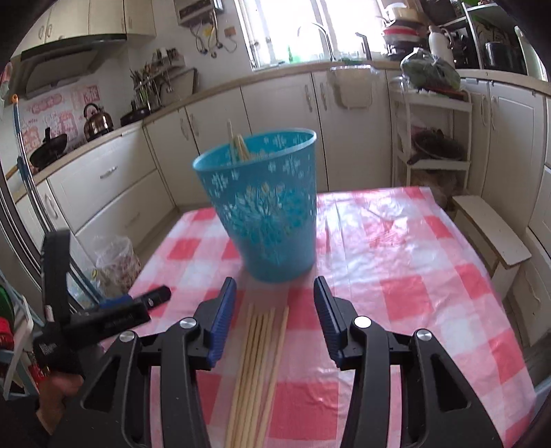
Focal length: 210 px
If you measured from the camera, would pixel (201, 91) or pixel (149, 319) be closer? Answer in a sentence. Pixel (149, 319) is closest.
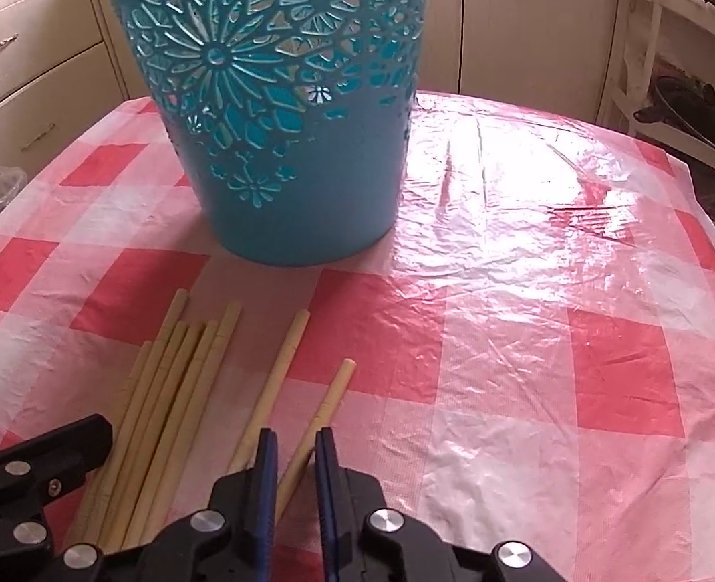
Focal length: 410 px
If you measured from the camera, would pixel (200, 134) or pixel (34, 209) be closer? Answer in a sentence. Pixel (200, 134) is closest.
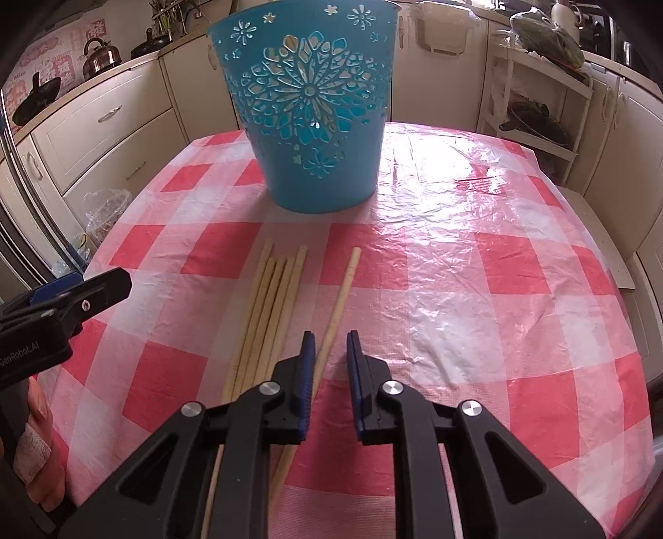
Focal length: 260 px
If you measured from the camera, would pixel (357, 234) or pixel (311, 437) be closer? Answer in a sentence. Pixel (311, 437) is closest.
